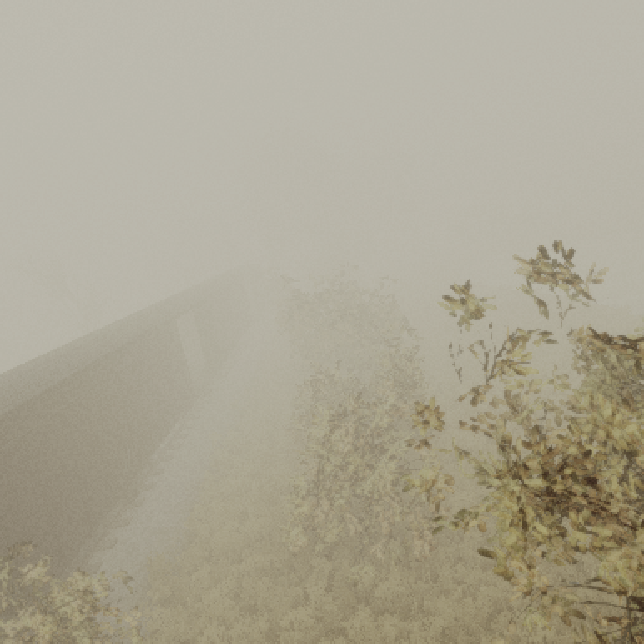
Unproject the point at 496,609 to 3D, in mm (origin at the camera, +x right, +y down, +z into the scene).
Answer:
(3297, 5376, 10452)

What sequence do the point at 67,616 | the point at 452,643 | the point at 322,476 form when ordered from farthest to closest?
the point at 322,476
the point at 452,643
the point at 67,616

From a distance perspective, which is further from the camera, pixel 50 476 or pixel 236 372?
pixel 236 372

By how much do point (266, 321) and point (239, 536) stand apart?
33627 millimetres

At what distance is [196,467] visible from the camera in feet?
62.7

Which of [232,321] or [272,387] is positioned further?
[232,321]

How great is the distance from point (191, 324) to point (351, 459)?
888 inches

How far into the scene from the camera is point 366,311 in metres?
23.5

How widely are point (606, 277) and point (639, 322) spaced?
54.8 ft

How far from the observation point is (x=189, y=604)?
41.2 feet

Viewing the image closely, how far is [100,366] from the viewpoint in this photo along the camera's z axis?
49.9 feet

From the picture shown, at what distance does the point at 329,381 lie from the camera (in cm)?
1781

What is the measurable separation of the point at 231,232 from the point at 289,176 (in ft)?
55.1

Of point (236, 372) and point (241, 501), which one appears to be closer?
point (241, 501)

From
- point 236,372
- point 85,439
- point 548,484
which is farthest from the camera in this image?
point 236,372

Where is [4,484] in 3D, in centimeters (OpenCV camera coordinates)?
(-597, 301, 1057)

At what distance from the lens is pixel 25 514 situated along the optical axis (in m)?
11.0

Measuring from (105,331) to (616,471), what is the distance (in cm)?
1794

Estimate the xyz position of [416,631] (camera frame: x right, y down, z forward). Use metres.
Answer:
(1.69, 5.46, 9.95)
